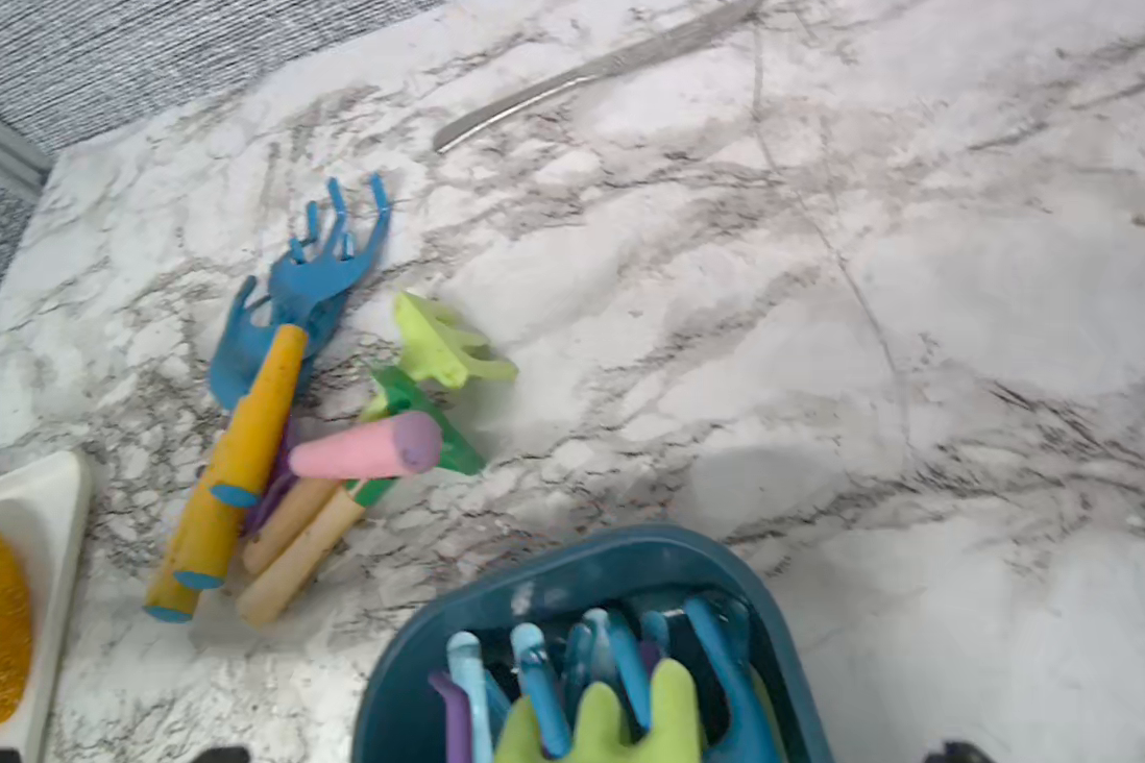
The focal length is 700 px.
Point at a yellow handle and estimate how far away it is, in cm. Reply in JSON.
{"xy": [246, 454], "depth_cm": 38.5}
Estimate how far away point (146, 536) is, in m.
0.46
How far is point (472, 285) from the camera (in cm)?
42.2
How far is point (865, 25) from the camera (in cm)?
37.3
